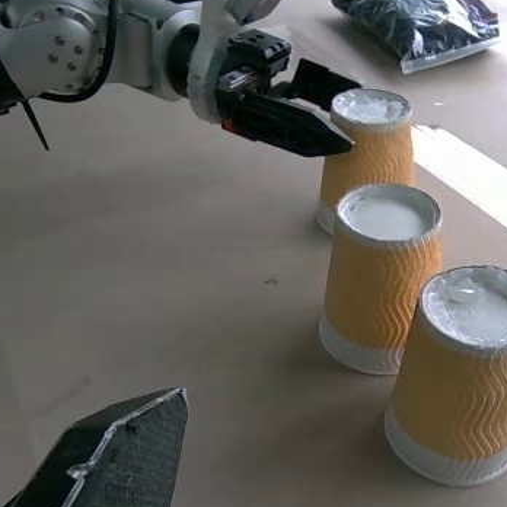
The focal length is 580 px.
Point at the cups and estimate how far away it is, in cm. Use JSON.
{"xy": [465, 376], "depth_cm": 24.0}
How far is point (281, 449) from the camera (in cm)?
28.8
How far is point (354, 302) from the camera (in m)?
0.306
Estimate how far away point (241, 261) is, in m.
0.391
